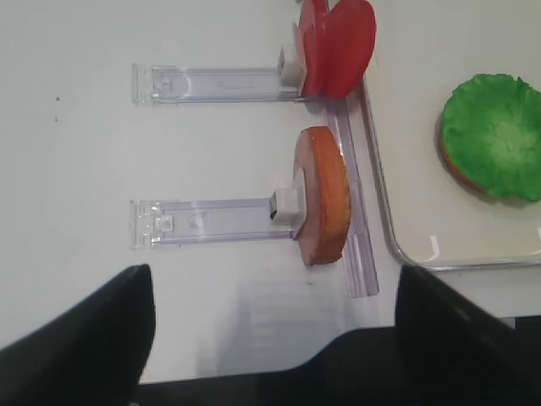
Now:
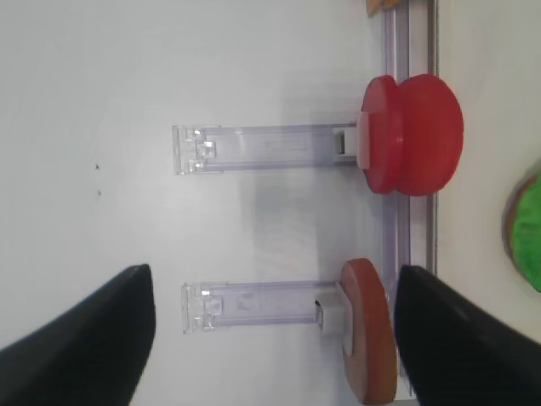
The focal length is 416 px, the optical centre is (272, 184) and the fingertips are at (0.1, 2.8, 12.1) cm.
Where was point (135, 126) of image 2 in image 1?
[98, 64]
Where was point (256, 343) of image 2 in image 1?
[210, 262]
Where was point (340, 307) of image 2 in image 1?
[293, 188]
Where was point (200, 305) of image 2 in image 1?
[149, 222]
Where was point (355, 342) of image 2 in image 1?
[308, 206]
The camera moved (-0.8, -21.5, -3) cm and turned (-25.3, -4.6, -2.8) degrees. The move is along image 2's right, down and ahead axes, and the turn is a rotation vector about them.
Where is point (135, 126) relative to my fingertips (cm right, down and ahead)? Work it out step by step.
Same point in image 1: (98, 64)
Lens distortion: small
Corrected for the turn = (98, 64) rotated by (25.3, 4.6, 2.8) degrees = (107, -184)
Disparity in y = -184 - 126 = -310 px
Pixels from centre = -184 - 184 = -368 px
Depth = (focal length * move down - pixels from centre * move ahead) / disparity = (416 * (-21.5) - (-368) * (-3)) / (-310) = (-8944 - 1104) / (-310) = -10048 / (-310) = 32.4 cm
Right of the camera = (x - centre x) * depth / focal length = (135 - 272) * 32.4 / 416 = -10.7 cm
Down from the camera = (y - centre y) * depth / focal length = (126 - 184) * 32.4 / 416 = -4.5 cm
Offset = (right, down, depth) - fingertips = (-10.7, -4.5, 32.4) - (0.1, 2.8, 12.1) = (-10.8, -7.3, 20.3) cm
Between the fingers? no
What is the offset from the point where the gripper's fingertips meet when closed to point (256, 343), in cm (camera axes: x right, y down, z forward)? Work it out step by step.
Same point in image 1: (210, 262)
Lens distortion: small
Corrected for the turn = (210, 262) rotated by (25.3, 4.6, 2.8) degrees = (244, 73)
Disparity in y = 73 - 343 = -270 px
Pixels from centre = 73 - 184 = -111 px
Depth = (focal length * move down - pixels from centre * move ahead) / disparity = (416 * (-21.5) - (-111) * (-3)) / (-270) = (-8944 - 333) / (-270) = -9277 / (-270) = 34.4 cm
Right of the camera = (x - centre x) * depth / focal length = (256 - 272) * 34.4 / 416 = -1.3 cm
Down from the camera = (y - centre y) * depth / focal length = (343 - 184) * 34.4 / 416 = 13.1 cm
Offset = (right, down, depth) - fingertips = (-1.3, 13.1, 34.4) - (0.1, 2.8, 12.1) = (-1.4, 10.3, 22.3) cm
Between the fingers? no
